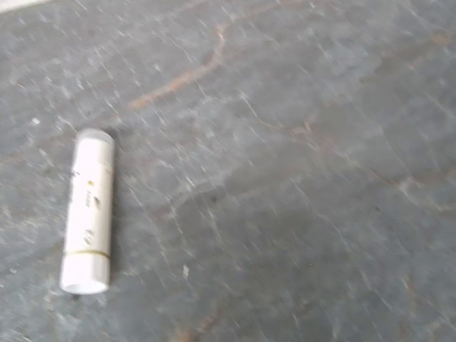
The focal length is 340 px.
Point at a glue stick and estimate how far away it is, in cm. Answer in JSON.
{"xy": [89, 212], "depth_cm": 20.3}
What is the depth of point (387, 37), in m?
0.260
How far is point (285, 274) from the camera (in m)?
0.190
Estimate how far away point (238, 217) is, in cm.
21.1
